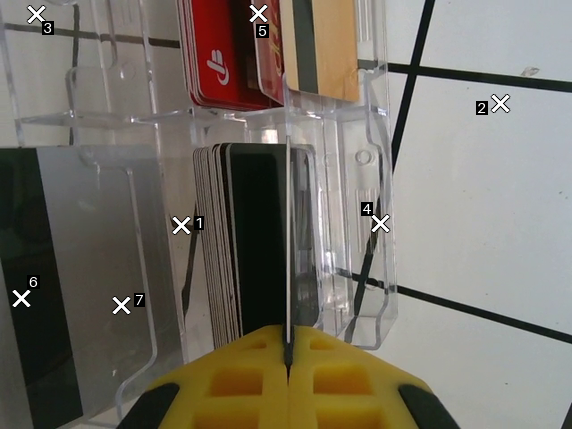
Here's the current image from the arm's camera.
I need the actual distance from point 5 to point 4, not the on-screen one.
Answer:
105 millimeters
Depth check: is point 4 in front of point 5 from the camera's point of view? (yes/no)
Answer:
no
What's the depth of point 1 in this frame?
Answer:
208 millimeters
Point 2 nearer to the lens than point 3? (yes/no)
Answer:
yes
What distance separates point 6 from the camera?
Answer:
101 millimeters
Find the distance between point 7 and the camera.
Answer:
118 millimeters
